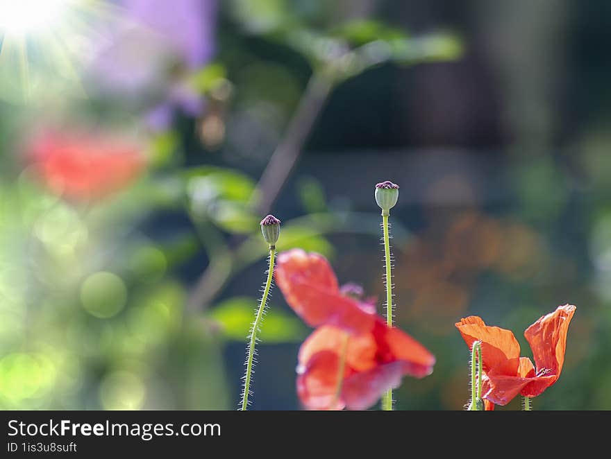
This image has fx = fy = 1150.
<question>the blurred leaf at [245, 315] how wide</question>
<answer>2.9 cm</answer>
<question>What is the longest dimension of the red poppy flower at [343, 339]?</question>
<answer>6.6 cm</answer>
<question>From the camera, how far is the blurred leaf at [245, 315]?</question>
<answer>73.4 cm</answer>
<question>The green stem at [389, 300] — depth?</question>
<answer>45.0 cm</answer>
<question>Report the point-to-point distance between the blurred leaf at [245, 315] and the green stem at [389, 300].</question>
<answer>29.4 cm</answer>
